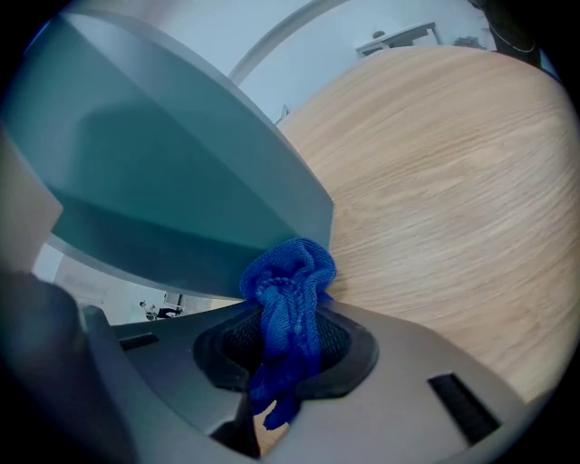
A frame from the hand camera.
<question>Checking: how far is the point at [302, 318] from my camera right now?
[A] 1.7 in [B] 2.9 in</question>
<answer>B</answer>
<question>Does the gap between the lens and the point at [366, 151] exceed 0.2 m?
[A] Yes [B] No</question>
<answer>B</answer>
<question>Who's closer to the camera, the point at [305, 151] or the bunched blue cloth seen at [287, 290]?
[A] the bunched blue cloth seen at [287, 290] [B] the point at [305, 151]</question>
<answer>A</answer>
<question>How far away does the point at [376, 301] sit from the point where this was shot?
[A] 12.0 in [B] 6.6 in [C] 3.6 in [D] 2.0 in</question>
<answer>C</answer>
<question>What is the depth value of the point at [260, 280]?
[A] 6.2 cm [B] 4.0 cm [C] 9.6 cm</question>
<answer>C</answer>
